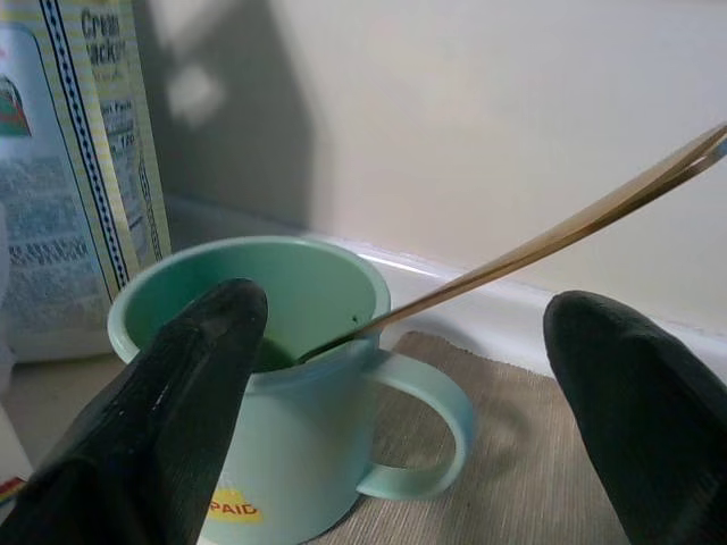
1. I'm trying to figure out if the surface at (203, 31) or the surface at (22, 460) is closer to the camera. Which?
The surface at (22, 460)
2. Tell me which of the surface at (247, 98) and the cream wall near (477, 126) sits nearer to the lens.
The cream wall near (477, 126)
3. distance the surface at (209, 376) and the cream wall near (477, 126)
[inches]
7.4 inches
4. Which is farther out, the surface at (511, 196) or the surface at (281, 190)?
The surface at (281, 190)
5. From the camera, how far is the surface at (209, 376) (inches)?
2.8 inches
